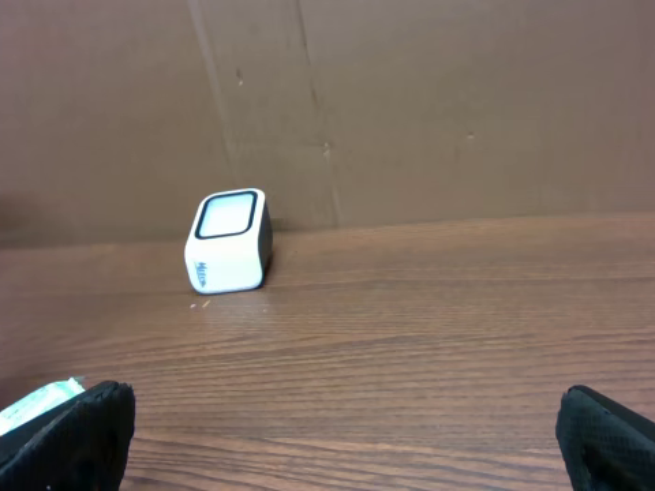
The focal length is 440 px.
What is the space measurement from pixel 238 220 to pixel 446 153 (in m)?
0.28

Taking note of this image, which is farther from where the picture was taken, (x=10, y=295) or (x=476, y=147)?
(x=10, y=295)

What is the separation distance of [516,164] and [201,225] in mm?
406

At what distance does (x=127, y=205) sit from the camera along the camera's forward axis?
74.4 centimetres

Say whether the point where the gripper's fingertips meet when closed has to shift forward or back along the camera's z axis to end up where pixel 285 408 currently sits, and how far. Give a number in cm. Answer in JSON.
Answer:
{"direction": "forward", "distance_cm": 25.5}

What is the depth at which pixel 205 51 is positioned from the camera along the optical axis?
595 millimetres

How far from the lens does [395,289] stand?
1.573 feet

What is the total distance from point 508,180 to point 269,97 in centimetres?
33.8

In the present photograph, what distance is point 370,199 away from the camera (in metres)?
0.63

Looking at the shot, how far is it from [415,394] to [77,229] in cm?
70.1

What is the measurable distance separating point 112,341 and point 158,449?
0.612ft

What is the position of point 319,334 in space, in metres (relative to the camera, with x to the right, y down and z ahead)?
(-0.007, 0.086, 0.429)

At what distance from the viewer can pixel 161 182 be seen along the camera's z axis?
707 mm

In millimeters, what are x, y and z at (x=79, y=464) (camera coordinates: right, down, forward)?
(-44, 39, 81)

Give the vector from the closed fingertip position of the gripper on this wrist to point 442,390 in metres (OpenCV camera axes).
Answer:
(0.084, 0.077, 0.241)

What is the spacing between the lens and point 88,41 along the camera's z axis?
2.071 feet

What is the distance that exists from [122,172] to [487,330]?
1.983ft

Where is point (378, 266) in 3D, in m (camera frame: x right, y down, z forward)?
(0.062, 0.025, 0.530)

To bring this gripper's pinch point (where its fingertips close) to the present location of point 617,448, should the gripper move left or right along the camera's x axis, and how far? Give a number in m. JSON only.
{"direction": "right", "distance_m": 0.045}

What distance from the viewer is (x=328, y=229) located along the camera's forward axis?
25.87 inches

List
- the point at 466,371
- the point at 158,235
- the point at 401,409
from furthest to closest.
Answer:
1. the point at 158,235
2. the point at 466,371
3. the point at 401,409

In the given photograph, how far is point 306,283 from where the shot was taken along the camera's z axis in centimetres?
52.7

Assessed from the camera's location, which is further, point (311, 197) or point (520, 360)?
point (311, 197)

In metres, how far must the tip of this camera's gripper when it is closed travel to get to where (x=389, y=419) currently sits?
0.25

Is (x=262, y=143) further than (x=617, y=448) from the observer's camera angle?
Yes

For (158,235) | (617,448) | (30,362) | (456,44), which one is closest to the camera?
(617,448)

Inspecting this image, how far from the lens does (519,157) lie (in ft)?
1.82
